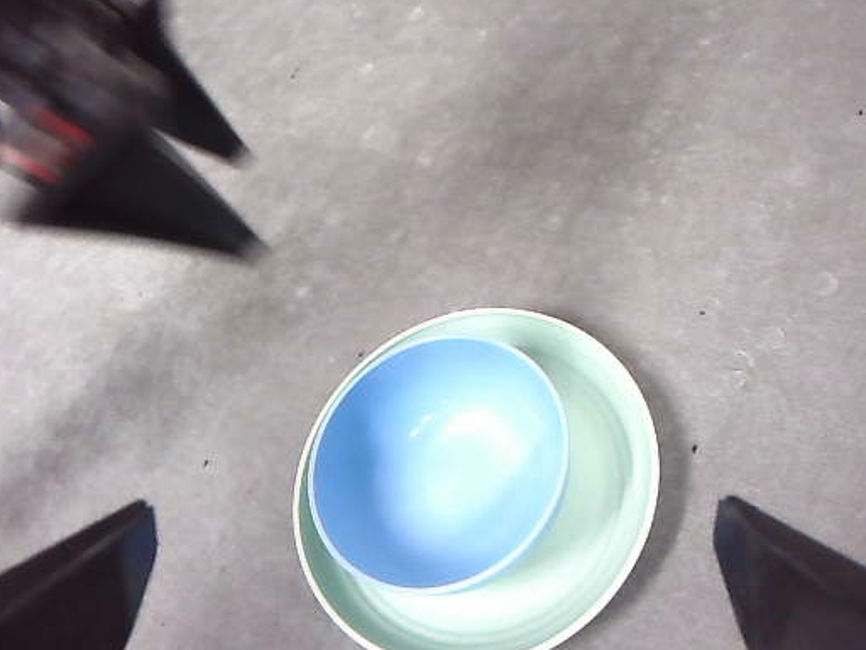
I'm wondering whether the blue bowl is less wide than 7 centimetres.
nope

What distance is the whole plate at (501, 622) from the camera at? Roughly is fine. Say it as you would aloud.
thirty-eight centimetres

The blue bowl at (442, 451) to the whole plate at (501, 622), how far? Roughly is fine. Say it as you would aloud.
ten centimetres

